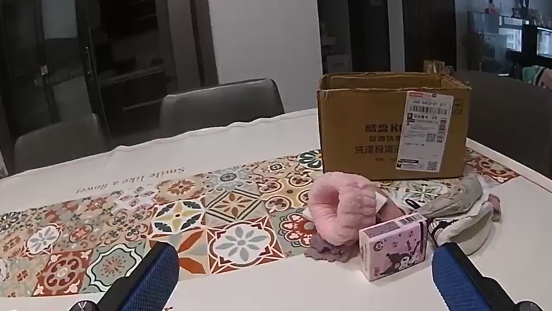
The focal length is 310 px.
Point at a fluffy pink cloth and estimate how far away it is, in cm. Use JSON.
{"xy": [340, 200], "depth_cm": 30.9}
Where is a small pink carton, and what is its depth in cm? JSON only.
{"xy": [390, 247], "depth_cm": 28.6}
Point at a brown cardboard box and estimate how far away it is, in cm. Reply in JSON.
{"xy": [360, 107], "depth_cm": 43.4}
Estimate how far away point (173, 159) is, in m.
0.649
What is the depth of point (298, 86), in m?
1.705
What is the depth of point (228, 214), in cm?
43.6
